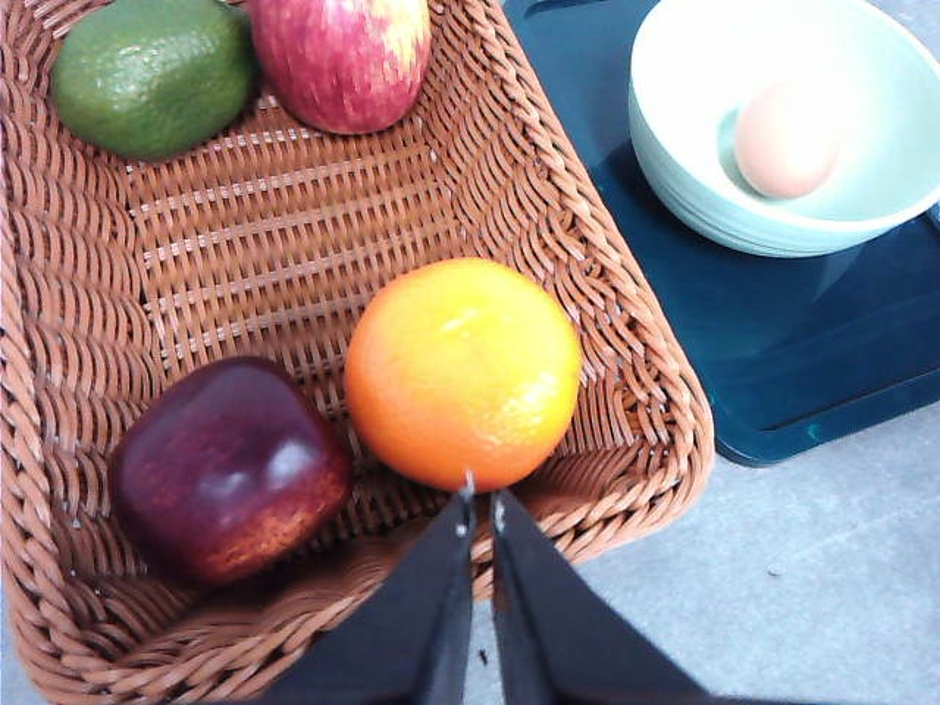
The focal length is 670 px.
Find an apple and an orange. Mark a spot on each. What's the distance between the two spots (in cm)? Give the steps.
Apple: pixel (229, 470), depth ~ 17.7 cm
Orange: pixel (464, 356), depth ~ 19.6 cm
Gap across the image ~ 6.8 cm
Depth gap = 19.6 - 17.7 = 1.9 cm
Straight-line distance = sqrt(gap across the image**2 + depth gap**2) = sqrt(6.8**2 + 1.9**2) = 7.1 cm
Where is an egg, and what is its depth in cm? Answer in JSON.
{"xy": [787, 128], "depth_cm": 31.5}
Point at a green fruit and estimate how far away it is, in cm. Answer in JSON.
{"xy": [152, 74], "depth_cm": 24.4}
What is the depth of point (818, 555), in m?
0.255
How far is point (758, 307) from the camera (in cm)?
29.8
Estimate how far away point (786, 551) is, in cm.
25.4
